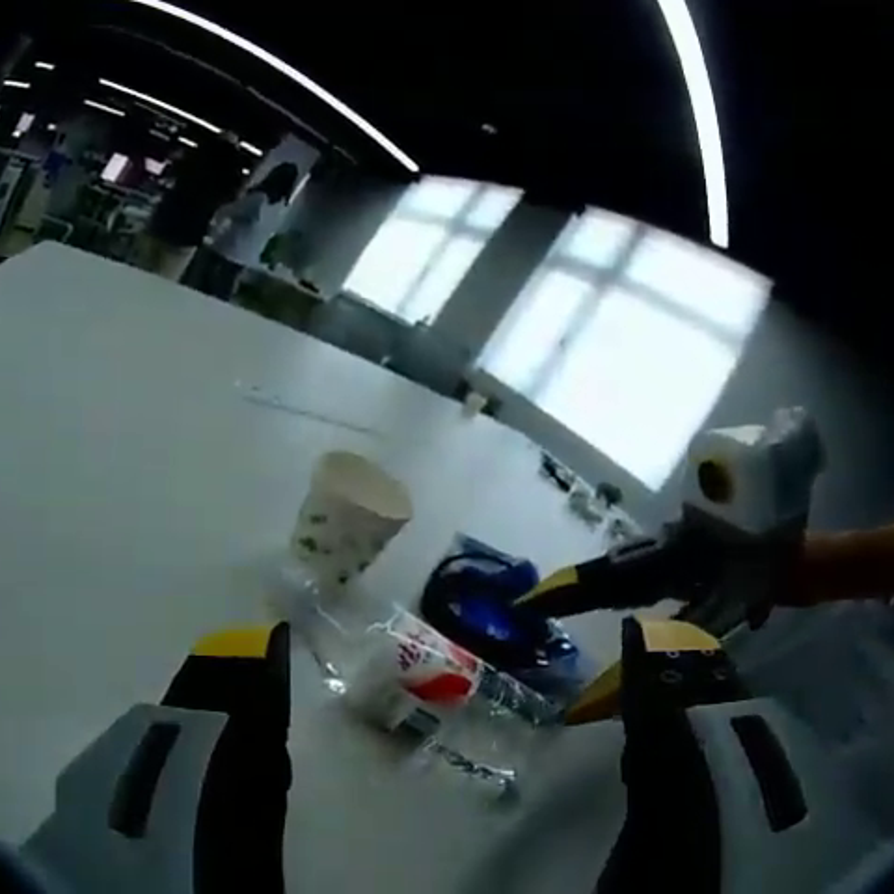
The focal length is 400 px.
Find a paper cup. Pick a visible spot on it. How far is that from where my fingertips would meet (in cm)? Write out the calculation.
Where the fingertips would meet: pixel (434, 610), depth ≈ 12.4 cm
Paper cup: pixel (356, 507), depth ≈ 21.2 cm
Forward = object depth - fingertip depth = 21.2 - 12.4 = 8.8 cm
Right of the fingertips ≈ -4.5 cm
Down from the fingertips ≈ -2.3 cm
Distance = √(forward² + right² + down²) = √(8.8² + (-4.5)² + (-2.3)²) = 10.1 cm
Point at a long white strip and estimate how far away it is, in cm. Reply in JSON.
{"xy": [716, 205], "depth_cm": 159.0}
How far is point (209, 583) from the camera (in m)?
0.190
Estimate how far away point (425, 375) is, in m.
2.511
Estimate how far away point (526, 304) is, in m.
2.861
